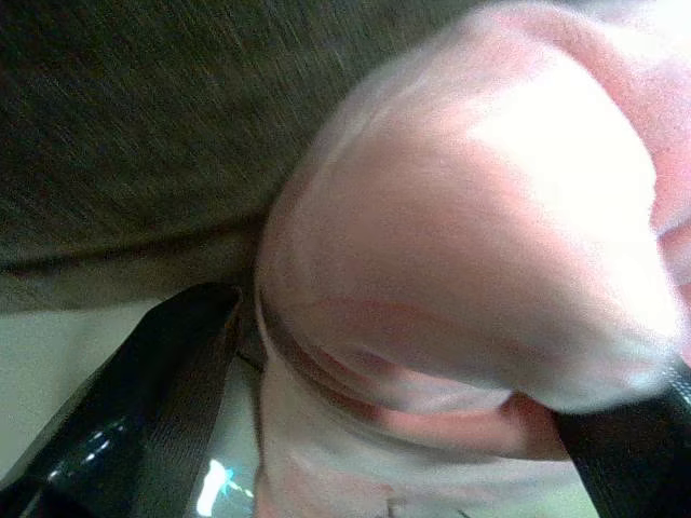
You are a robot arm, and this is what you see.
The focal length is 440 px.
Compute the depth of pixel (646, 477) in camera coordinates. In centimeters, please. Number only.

6.8

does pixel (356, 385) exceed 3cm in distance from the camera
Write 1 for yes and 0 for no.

1

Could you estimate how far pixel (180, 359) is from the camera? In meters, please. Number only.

0.070

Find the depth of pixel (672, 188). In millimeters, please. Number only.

77

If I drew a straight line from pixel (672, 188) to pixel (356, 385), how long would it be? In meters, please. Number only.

0.065

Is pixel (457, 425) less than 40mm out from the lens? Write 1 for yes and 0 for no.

0

